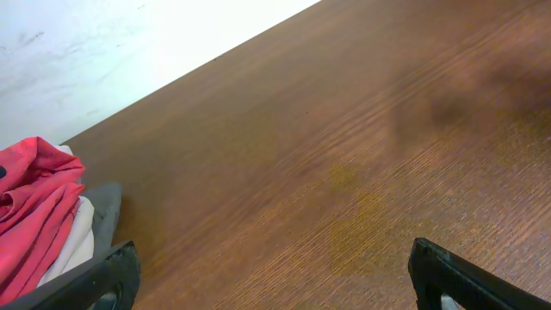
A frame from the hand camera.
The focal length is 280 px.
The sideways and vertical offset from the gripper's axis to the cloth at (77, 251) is 18.2 cm to the left and 11.8 cm down.
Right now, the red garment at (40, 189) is 24.1 cm from the gripper tips.
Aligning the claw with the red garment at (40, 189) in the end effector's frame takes 19.8 cm to the left and 5.6 cm down.
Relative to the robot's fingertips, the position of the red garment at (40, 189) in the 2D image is higher.
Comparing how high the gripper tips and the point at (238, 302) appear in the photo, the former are higher.
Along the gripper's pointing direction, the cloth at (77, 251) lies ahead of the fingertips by 11.8 cm.
